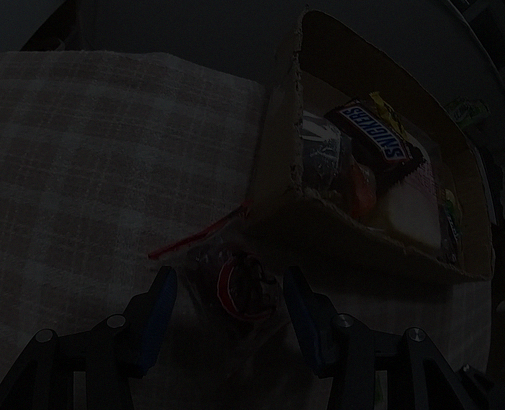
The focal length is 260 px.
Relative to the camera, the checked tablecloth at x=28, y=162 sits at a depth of 0.102 metres.
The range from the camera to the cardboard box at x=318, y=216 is 0.094 metres.
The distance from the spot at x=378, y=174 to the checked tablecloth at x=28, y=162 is 0.212 metres.
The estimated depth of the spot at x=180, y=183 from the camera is 0.137 metres.
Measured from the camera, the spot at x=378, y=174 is 0.148 metres away.
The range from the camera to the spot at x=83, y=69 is 0.128 metres.
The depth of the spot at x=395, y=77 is 0.191 metres.
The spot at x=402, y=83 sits 0.194 metres from the camera.
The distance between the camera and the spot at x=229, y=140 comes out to 0.158 metres.
